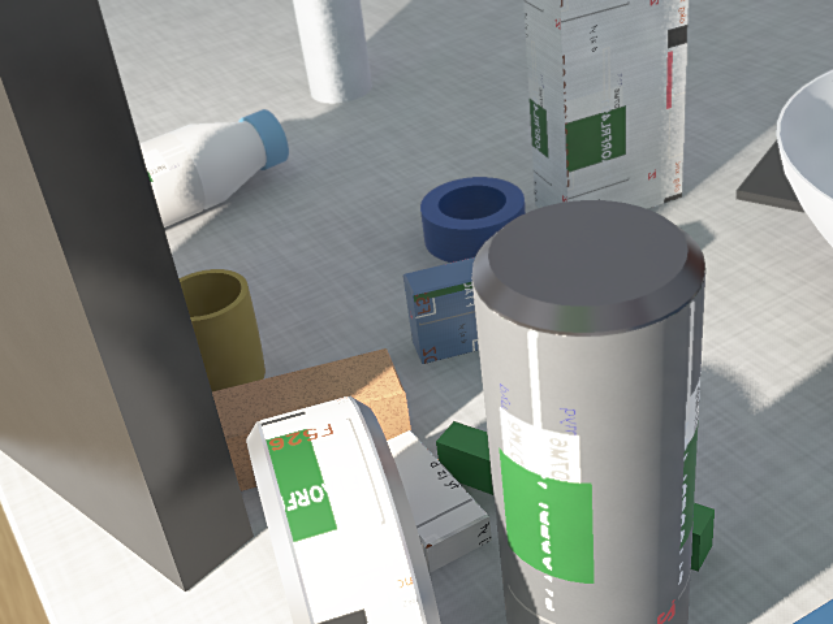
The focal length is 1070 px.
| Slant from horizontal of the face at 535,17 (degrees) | 90° |
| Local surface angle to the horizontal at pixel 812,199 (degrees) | 74° |
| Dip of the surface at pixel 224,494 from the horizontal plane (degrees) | 90° |
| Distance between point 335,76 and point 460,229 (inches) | 8.2 in |
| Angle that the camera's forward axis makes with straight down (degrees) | 55° |
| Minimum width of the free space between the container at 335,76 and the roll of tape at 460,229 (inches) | 6.4 in |
